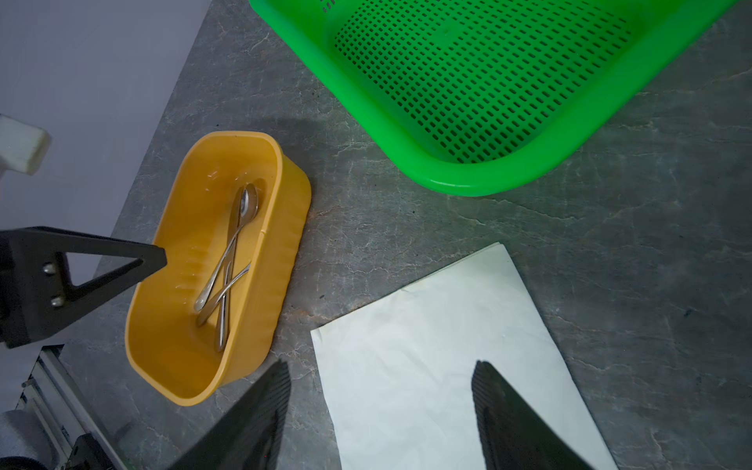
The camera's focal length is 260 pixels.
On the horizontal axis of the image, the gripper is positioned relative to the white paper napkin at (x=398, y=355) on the left.
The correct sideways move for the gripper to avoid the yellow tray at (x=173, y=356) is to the right.
